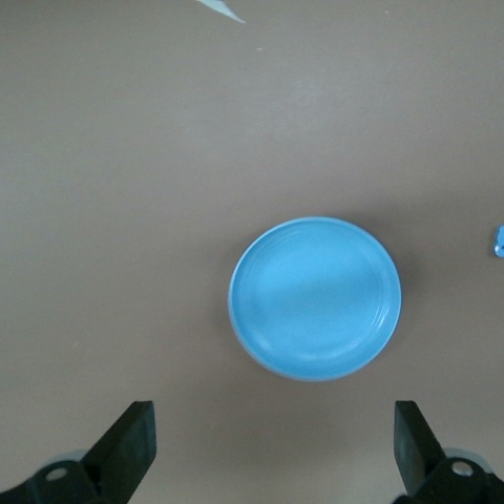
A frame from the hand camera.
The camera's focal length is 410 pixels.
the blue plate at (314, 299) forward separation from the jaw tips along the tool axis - 32.2 cm
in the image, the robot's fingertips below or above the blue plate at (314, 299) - Below
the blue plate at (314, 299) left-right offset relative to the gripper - Right: 2.5 cm
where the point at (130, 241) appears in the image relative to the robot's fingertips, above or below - Above
